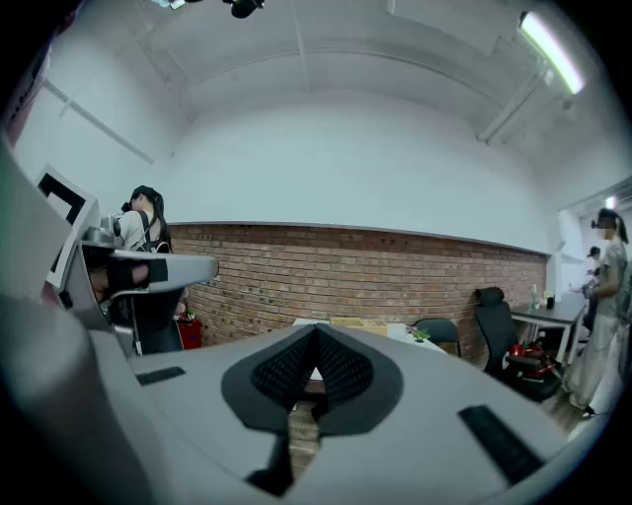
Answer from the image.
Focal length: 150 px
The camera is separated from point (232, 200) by 1.058 m.
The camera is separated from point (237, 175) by 1.084 m.
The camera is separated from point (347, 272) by 1.051 m.
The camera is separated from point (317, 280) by 1.061 m.
